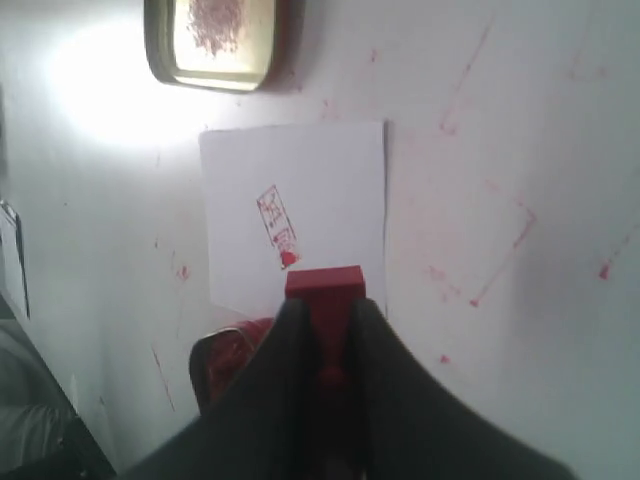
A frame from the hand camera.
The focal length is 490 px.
Q1. Give me the longest visible dimension of the red stamp @ x=276, y=222. (Unit: cm)
A1. About 3.8 cm.

